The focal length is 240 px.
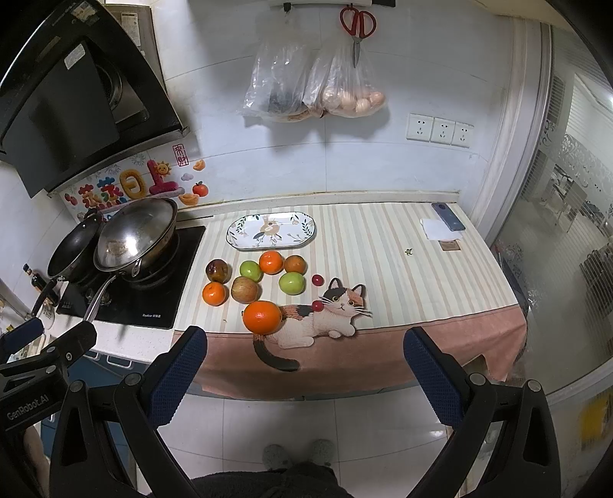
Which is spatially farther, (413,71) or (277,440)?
(277,440)

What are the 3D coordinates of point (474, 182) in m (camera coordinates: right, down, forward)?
(0.678, -0.312, 0.727)

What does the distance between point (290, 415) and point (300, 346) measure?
2.592 ft

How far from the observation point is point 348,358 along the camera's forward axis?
0.469 m

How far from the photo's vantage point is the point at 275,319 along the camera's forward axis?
491 millimetres

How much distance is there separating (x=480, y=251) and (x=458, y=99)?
51.1cm

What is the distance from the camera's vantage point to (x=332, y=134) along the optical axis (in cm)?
64.0

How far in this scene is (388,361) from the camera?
1.498 ft

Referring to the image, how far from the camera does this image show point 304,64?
40.4cm

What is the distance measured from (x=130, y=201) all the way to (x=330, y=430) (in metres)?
1.386

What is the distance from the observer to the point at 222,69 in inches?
18.01

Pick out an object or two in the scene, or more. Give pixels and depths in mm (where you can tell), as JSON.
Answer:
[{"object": "phone", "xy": [447, 216], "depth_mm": 750}, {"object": "reddish apple", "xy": [244, 289], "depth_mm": 545}, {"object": "glass door", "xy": [566, 229]}, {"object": "large orange", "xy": [263, 318], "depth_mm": 485}, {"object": "empty floral oval plate", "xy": [306, 229], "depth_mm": 727}, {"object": "dark red fruit", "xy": [218, 270], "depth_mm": 588}]

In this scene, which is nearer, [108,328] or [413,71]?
[413,71]

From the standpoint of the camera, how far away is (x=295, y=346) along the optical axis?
494 millimetres

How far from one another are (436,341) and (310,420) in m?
0.849

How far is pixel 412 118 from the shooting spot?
579mm

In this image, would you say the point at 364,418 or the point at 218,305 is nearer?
the point at 218,305

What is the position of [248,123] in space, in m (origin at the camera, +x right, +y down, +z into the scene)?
(-0.166, -0.402, 0.598)
